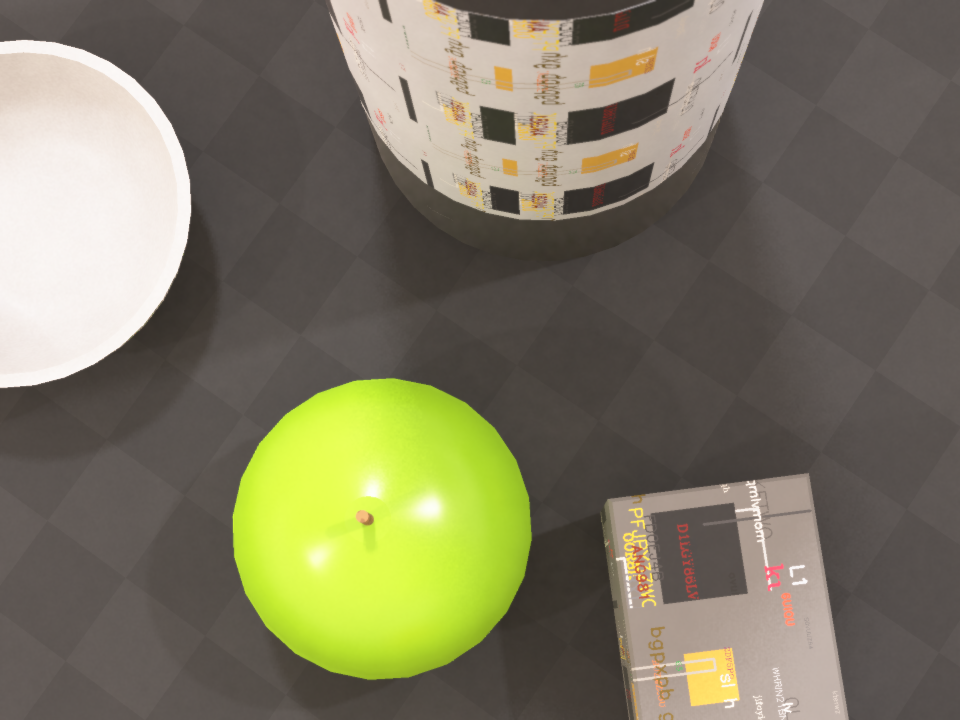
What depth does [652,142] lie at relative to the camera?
0.30 m

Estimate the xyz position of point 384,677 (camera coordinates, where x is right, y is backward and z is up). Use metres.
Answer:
(-0.020, -0.327, -0.068)

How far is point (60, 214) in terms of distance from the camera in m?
0.38

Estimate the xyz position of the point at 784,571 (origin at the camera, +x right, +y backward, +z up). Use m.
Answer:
(0.063, -0.319, -0.044)

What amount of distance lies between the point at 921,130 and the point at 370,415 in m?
0.16

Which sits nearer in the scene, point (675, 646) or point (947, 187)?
point (675, 646)

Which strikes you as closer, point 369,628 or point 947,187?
point 369,628

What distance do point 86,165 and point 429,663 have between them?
153mm

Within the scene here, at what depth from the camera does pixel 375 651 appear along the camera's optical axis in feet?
1.03

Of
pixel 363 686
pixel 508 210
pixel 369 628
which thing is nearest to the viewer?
pixel 369 628

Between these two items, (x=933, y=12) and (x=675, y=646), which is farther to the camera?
(x=933, y=12)

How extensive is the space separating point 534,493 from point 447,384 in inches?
1.33

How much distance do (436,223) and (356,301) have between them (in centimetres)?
2.7

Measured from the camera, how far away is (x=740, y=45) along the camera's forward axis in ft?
0.94

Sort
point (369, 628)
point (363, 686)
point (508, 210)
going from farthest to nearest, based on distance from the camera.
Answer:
point (363, 686) → point (508, 210) → point (369, 628)

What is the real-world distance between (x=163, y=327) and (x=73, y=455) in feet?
0.12

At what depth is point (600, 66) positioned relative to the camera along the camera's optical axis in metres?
0.24

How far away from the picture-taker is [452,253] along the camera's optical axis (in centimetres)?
37.8

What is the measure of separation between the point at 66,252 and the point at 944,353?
0.21 metres

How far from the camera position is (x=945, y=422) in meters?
0.37

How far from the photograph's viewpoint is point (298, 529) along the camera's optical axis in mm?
310

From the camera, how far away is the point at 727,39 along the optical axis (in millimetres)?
267

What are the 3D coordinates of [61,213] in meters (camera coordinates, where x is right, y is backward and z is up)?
(-0.103, -0.379, 0.036)
